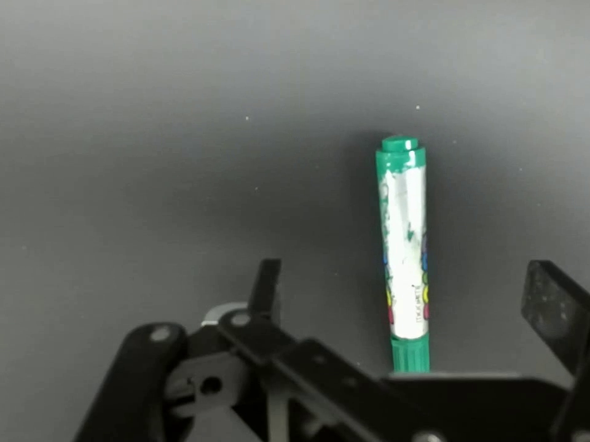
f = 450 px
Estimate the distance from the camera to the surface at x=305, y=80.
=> It's roughly 185 millimeters from the lens.
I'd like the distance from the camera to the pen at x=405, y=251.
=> It's about 183 millimeters away.
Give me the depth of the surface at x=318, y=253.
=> Close to 205 millimeters.
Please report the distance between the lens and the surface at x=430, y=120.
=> Its depth is about 185 millimeters.
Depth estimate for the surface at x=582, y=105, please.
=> I'd say 179 millimeters.
